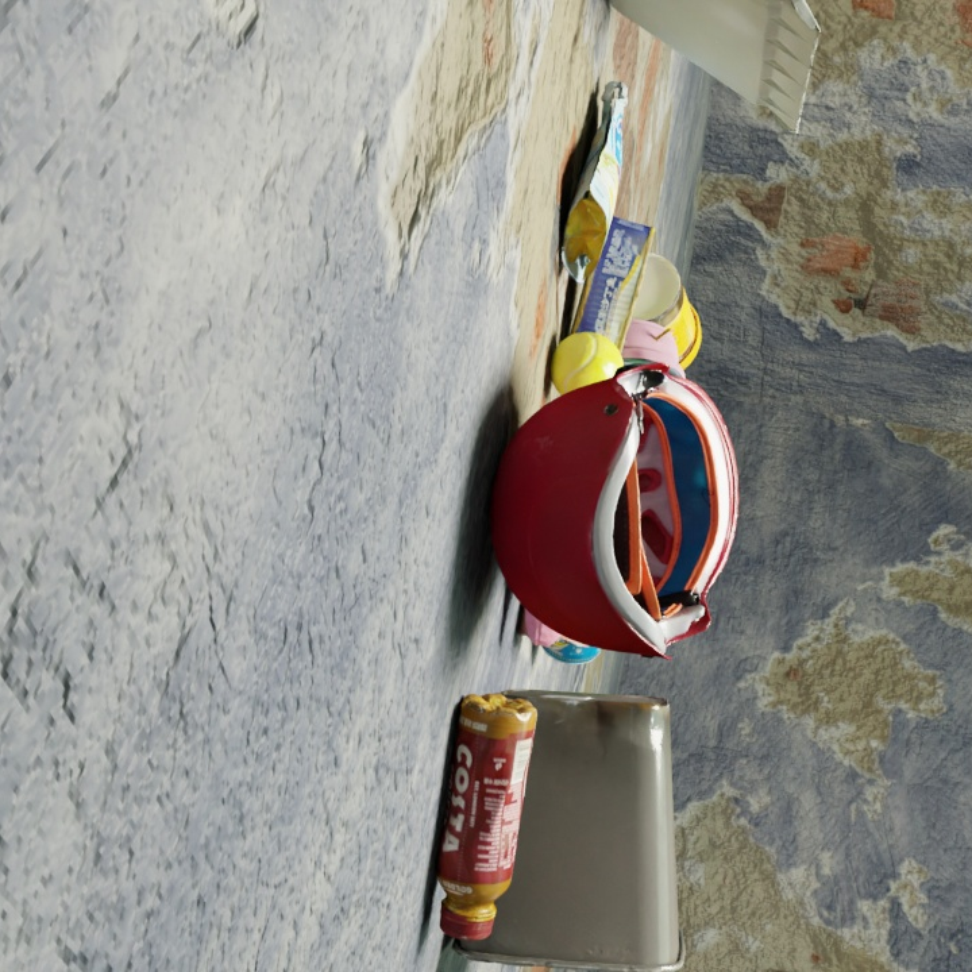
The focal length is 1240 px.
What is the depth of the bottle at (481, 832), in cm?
92.0
